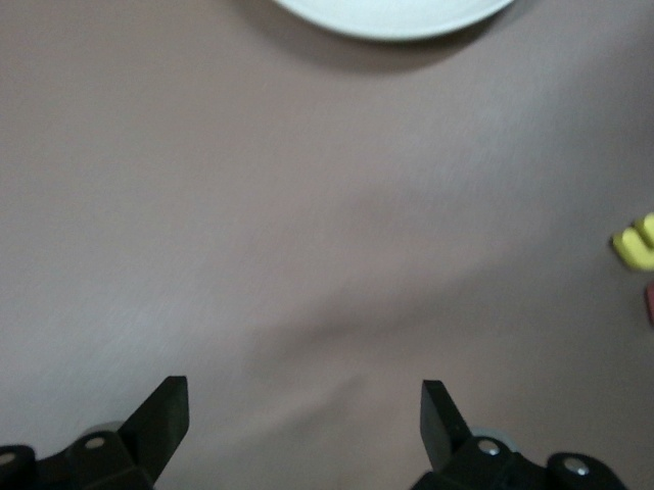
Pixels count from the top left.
Lining my fingers up with the plate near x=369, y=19 takes a sideways move of 3.2 cm right.
In the camera picture, the jaws need to travel toward the plate by going up.
Counting only the direction the gripper points, the plate is ahead of the jaw tips by 6.7 cm.
